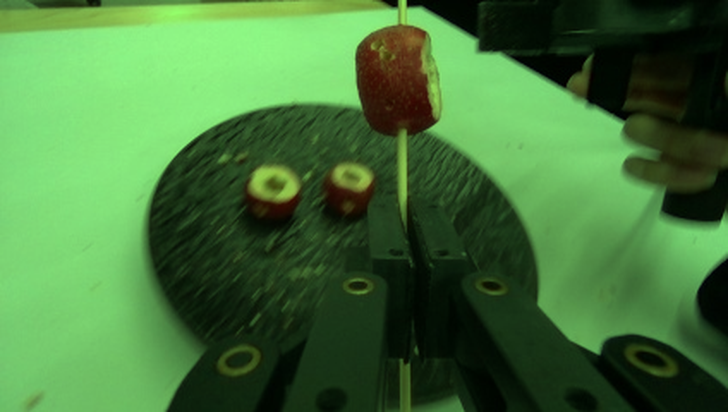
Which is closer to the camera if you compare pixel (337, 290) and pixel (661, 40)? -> pixel (337, 290)
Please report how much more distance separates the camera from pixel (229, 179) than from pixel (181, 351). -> 0.055 metres
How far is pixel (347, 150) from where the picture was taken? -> 0.260 metres
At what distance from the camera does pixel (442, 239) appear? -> 0.083 metres
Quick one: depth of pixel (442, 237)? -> 0.083 metres
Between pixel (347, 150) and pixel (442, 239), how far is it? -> 0.186 metres
